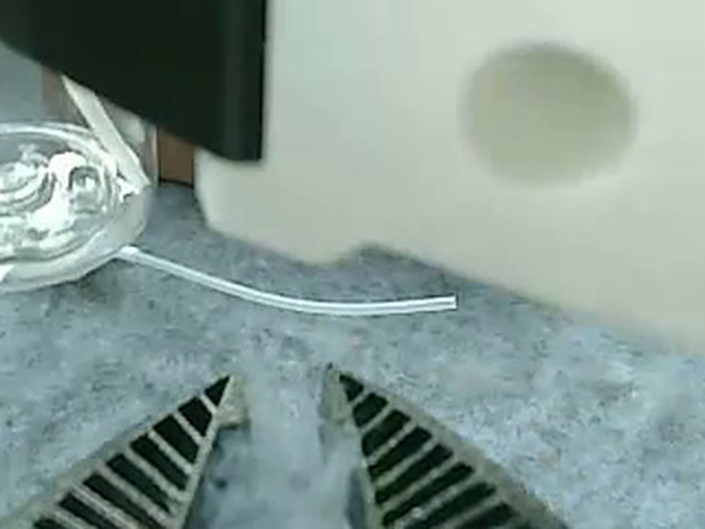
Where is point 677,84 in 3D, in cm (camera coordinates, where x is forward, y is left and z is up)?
(6.6, -2.1, 1.2)

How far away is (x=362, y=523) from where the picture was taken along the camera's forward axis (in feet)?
0.344

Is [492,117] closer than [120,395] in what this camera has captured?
Yes

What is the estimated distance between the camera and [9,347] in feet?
0.853

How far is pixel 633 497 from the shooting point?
0.252m

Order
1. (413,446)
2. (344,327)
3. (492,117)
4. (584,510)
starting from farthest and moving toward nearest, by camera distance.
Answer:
(344,327)
(584,510)
(413,446)
(492,117)

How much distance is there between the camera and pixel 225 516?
0.109 metres

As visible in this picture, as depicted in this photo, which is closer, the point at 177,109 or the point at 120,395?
the point at 177,109

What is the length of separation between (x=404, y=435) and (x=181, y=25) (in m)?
0.056

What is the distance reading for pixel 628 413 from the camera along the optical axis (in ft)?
0.892

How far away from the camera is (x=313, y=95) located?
0.075m

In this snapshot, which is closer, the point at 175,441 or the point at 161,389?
the point at 175,441

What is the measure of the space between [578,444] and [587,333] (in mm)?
41

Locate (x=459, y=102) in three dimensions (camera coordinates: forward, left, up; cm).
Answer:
(7.2, -0.8, 1.2)

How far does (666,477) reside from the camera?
0.846 feet

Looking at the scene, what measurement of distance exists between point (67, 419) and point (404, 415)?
0.153 meters

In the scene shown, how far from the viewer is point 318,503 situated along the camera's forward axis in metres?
0.111

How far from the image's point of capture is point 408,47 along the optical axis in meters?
0.070

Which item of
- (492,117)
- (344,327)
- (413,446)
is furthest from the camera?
(344,327)

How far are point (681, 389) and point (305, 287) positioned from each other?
10.8 cm

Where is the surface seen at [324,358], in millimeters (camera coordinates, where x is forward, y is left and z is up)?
(272, 8, -26)

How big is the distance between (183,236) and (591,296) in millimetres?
236
